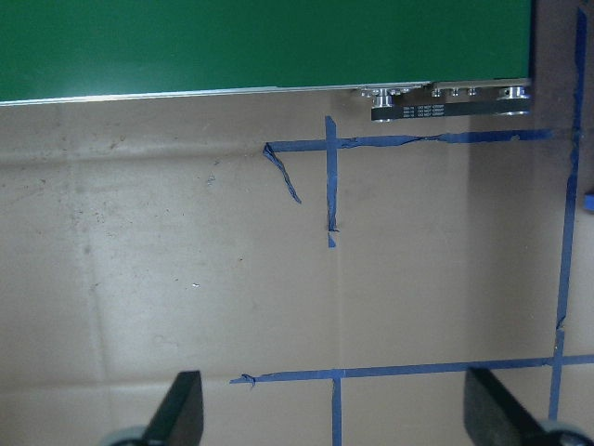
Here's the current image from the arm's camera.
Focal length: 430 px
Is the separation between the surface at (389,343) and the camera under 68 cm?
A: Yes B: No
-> A
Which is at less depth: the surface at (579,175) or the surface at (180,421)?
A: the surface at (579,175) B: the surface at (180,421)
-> B
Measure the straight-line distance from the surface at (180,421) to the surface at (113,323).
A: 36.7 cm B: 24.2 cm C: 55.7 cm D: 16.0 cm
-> A
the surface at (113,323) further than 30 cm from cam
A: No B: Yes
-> B
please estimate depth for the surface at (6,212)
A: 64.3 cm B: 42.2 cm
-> B
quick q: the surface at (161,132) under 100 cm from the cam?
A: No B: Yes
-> B
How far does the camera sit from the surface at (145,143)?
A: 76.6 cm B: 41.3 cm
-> B
